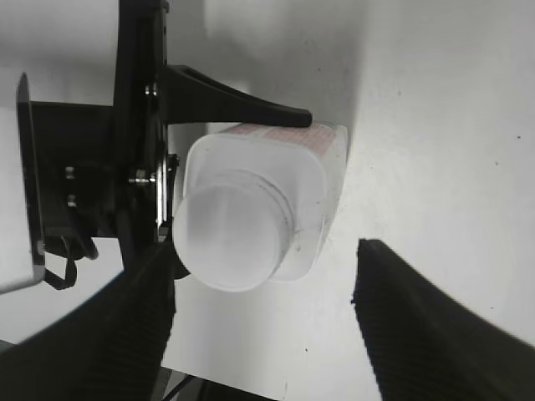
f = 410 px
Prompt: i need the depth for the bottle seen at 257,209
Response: 0.128 metres

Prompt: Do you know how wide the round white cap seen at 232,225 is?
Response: 0.037 metres

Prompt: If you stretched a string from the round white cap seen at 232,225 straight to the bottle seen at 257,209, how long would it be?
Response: 0.010 metres

